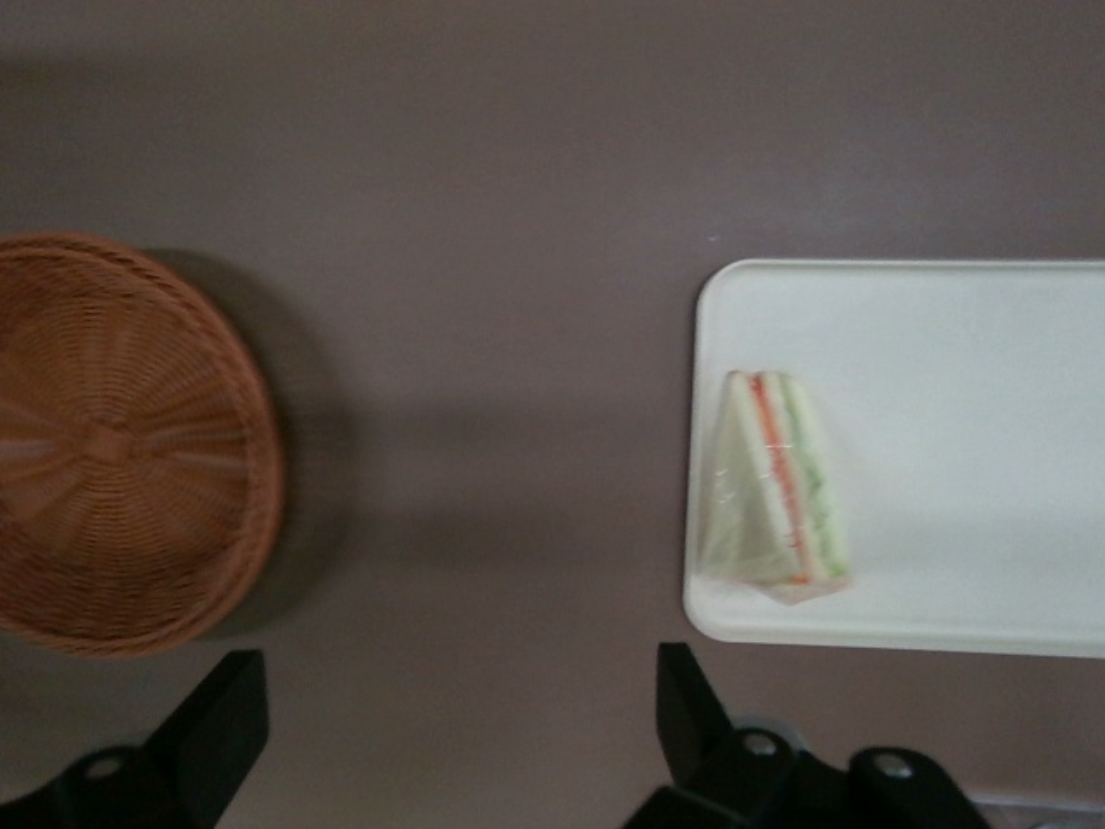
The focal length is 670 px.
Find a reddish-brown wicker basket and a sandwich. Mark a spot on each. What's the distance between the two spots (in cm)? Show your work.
Reddish-brown wicker basket: pixel (121, 441), depth ≈ 49.1 cm
Sandwich: pixel (781, 489), depth ≈ 46.2 cm
Offset in the image plane ≈ 47.7 cm
Depth offset = 49.1 - 46.2 = 2.9 cm
Distance = √(offset in the image plane² + depth offset²) = √(47.7² + 2.9²) = 47.8 cm
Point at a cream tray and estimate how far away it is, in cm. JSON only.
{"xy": [967, 382], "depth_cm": 44.3}
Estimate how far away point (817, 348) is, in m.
0.45
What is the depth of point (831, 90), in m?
0.42
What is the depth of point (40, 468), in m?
0.50
